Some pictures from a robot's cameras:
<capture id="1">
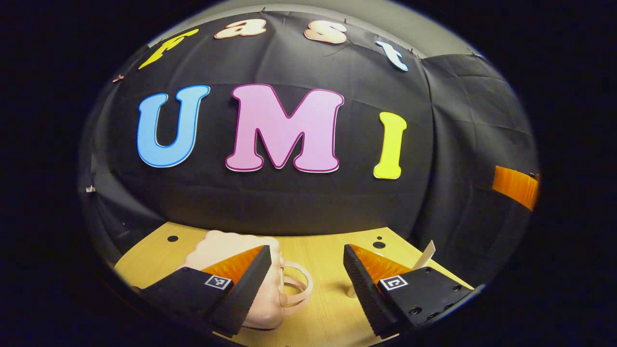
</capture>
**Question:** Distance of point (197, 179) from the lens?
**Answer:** Approximately 42.7 centimetres.

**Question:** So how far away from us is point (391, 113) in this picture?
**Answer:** Approximately 53.8 centimetres.

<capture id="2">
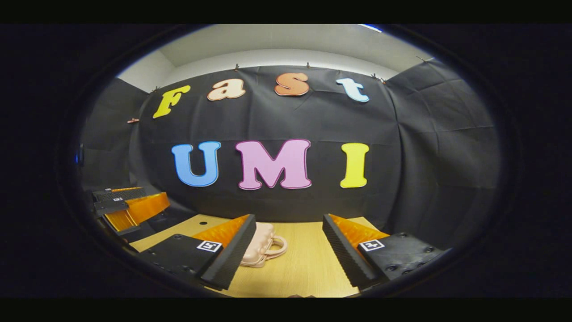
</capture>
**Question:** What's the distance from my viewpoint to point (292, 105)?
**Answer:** Approximately 62.5 centimetres.

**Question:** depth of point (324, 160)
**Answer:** Approximately 66.4 centimetres.

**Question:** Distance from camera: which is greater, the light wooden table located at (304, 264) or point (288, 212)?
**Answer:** Point (288, 212).

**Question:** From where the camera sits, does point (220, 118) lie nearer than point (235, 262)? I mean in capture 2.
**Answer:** No.

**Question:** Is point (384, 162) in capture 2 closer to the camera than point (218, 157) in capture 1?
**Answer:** No.

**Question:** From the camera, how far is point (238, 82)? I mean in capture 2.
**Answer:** Approximately 59.2 centimetres.

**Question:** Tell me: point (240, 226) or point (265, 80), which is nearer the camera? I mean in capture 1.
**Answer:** Point (265, 80).

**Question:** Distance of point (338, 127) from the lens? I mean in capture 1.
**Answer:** Approximately 49.3 centimetres.

